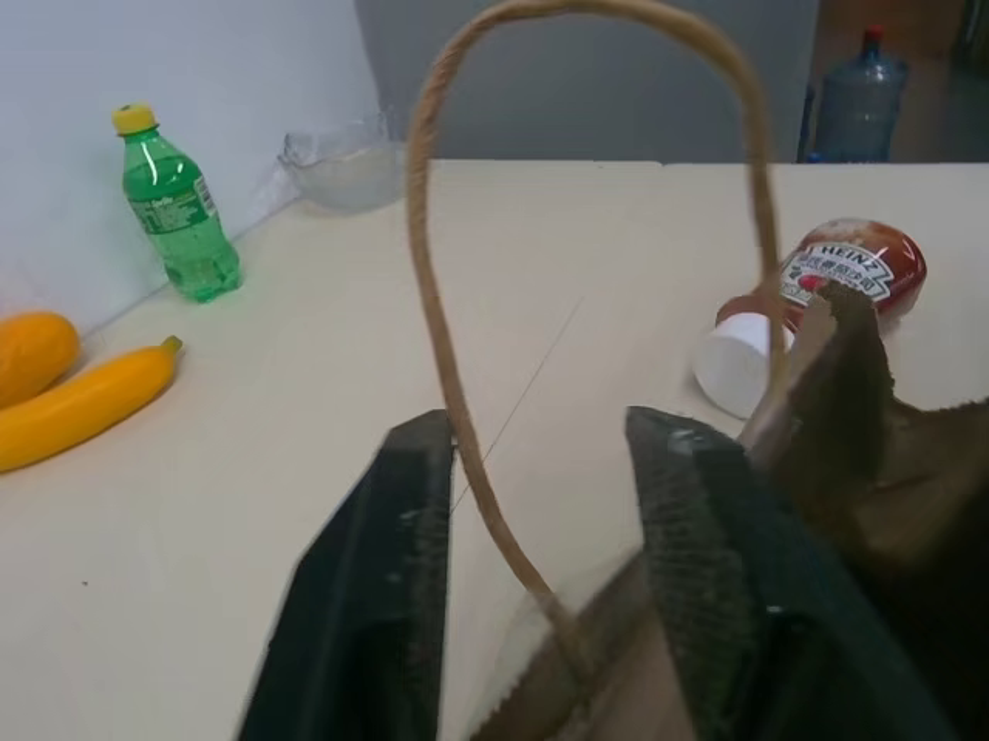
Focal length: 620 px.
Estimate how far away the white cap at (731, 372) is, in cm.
33.9
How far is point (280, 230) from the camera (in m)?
0.642
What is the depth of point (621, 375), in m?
0.365
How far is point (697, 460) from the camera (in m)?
0.076
